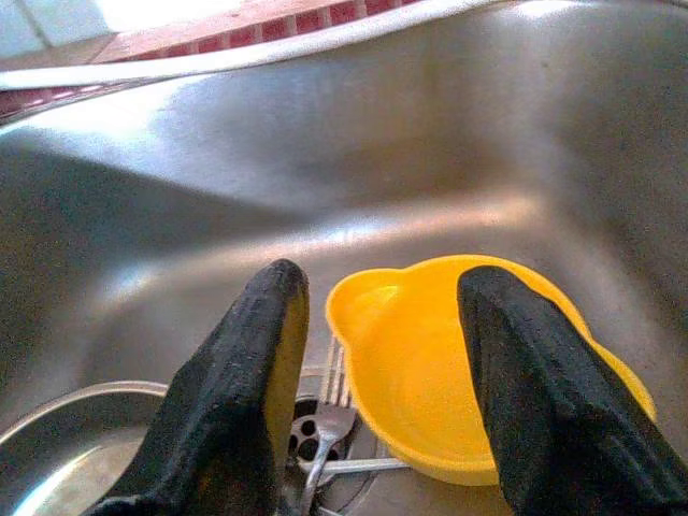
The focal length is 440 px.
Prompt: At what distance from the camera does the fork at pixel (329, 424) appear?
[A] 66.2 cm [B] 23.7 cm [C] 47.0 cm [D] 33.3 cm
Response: [B]

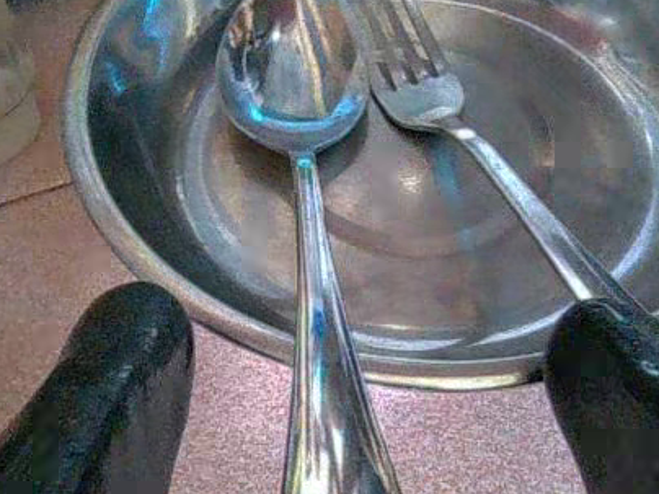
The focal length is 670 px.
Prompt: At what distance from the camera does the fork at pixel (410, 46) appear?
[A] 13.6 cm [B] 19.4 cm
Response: [B]

